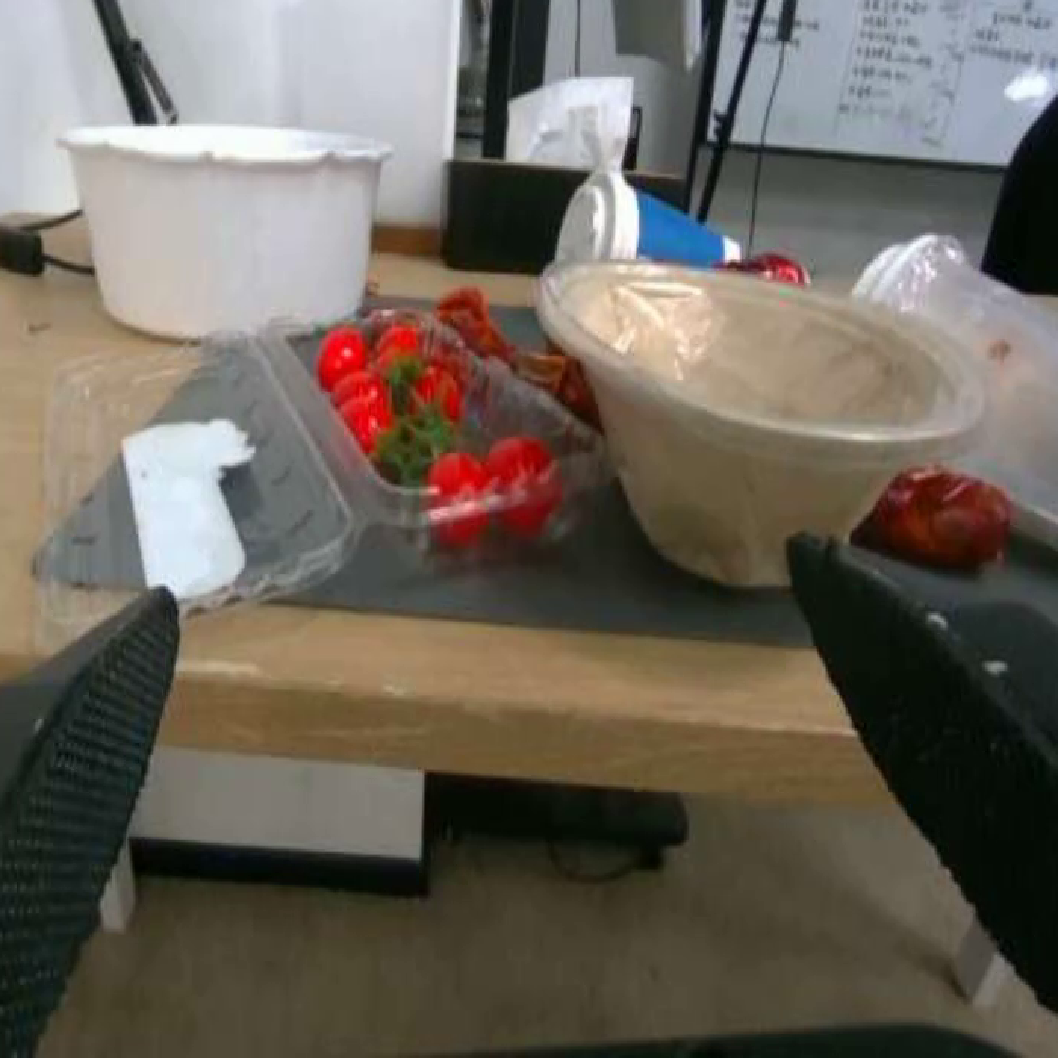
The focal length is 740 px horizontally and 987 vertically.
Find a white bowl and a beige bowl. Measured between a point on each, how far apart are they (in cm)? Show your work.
White bowl: at (221, 227), depth ≈ 44.7 cm
Beige bowl: at (746, 439), depth ≈ 20.7 cm
Difference in the image plane ≈ 24.2 cm
Depth difference = 44.7 − 20.7 = 24.0 cm
Distance = √(difference in the image plane² + depth difference²) = √(24.2² + 24.0²) = 34.1 cm
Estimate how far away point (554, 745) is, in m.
0.225
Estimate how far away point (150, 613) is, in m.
0.108
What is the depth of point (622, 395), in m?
0.241
